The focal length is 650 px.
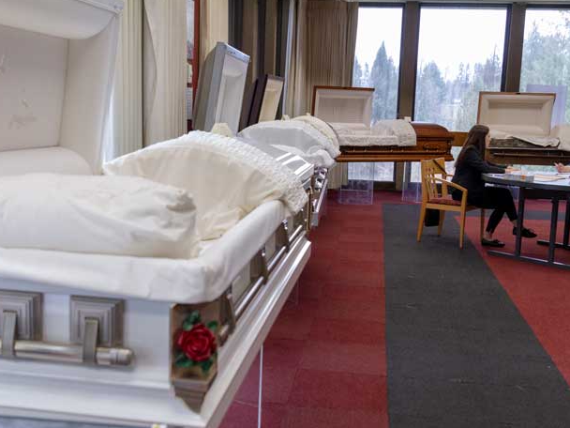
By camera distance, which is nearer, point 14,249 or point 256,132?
point 14,249

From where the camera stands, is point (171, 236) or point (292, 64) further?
point (292, 64)

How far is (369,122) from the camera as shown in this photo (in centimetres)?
918

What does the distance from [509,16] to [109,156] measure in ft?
27.7

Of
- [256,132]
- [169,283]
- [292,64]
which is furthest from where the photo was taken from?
[292,64]

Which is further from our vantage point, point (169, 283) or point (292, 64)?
point (292, 64)

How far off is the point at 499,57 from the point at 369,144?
3.64 m

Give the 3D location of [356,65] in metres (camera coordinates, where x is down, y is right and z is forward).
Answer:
(-2.38, 1.15, 10.53)

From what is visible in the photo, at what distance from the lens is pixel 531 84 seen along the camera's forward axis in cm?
1031

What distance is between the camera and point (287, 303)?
14.3ft

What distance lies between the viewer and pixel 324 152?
16.1 feet

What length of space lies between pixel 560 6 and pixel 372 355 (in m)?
8.54

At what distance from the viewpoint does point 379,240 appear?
21.9 feet

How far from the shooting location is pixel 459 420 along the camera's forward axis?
275cm

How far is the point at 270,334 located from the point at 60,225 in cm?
268

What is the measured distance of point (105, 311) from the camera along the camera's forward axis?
1.14 meters

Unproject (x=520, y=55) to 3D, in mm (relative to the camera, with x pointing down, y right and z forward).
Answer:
(-2434, 3632, 10165)

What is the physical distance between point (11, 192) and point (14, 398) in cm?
38

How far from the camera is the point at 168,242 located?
1.17 meters

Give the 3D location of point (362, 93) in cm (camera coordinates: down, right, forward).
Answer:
(-167, 107, 909)

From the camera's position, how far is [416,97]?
34.6ft

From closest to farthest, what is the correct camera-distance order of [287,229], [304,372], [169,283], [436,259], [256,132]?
1. [169,283]
2. [287,229]
3. [304,372]
4. [256,132]
5. [436,259]

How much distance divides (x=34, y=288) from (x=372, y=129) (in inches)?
302
